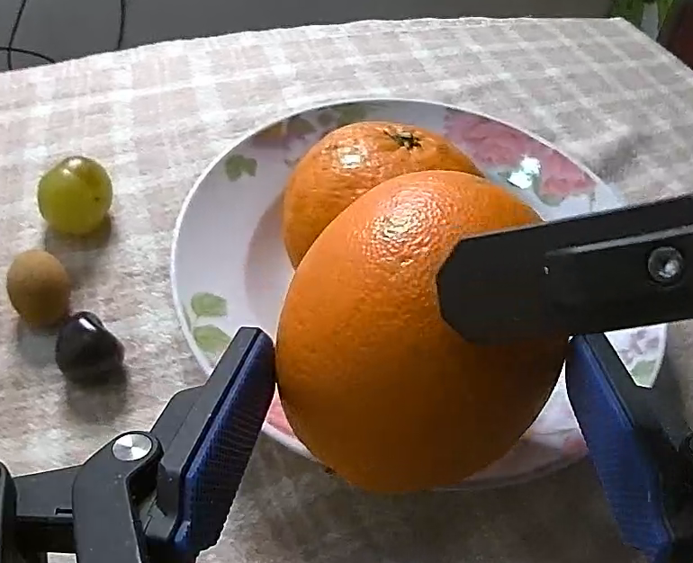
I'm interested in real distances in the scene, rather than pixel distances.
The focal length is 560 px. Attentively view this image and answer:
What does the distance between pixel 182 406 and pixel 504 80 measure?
316 millimetres

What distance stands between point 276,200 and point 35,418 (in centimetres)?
12.6

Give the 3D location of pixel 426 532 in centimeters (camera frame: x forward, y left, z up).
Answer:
(15.8, -2.2, -7.9)

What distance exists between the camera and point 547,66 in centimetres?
36.0

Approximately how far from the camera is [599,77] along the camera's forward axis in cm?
35.9

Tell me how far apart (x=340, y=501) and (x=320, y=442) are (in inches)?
2.45

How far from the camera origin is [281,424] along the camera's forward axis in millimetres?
146

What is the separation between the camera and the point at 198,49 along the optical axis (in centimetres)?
32.3

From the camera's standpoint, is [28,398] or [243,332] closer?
[243,332]

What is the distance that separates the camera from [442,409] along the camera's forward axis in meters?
0.100

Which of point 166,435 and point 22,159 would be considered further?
point 22,159

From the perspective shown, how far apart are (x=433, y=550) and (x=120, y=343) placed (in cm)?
12.6

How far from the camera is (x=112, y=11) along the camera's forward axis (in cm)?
53.2

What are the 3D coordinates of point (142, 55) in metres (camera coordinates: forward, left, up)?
(0.313, 0.133, 0.136)

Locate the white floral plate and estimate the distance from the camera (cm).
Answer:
[226, 226], 20.0 cm

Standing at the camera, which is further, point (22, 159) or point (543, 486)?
point (22, 159)

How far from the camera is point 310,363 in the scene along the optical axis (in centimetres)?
10.7

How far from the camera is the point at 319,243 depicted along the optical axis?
11.8 cm
